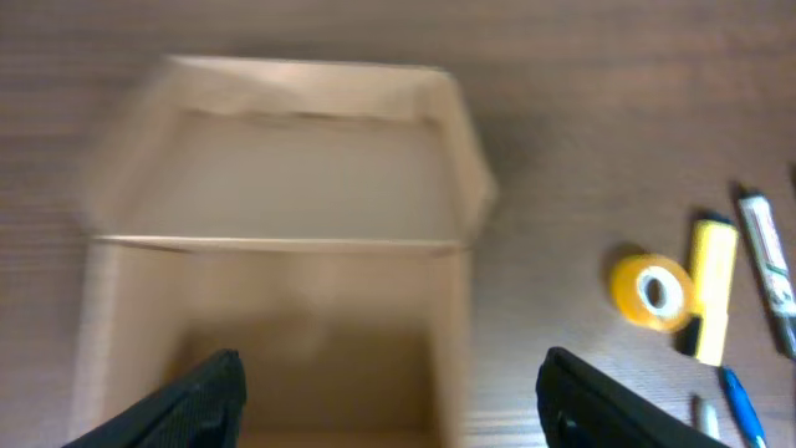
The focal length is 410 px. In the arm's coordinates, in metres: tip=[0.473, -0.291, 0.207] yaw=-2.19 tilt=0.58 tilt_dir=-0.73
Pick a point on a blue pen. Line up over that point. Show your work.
Blue pen: pixel (741, 408)
Spot straight below the gripper: (377, 303)
Error right in the image ≈ 0.284 m
Error up in the image ≈ -0.080 m
Image right, in the arm's axes = (cos(yaw), sin(yaw)) = (cos(-2.19), sin(-2.19)) = (-0.580, -0.814)
Image up, in the arm's axes = (-sin(yaw), cos(yaw)) = (0.814, -0.580)
Move = error right × image right + error up × image up = 0.284 × (-0.580, -0.814) + (-0.080) × (0.814, -0.580) = (-0.230, -0.185) m
New position = tip + move = (0.473, -0.291) + (-0.230, -0.185) = (0.243, -0.476) m
Length of the move = √((-0.230)² + (-0.185)²) = 0.295 m
Lined up before moving (within 0.02 m)? 0.295 ≥ 0.02, so no
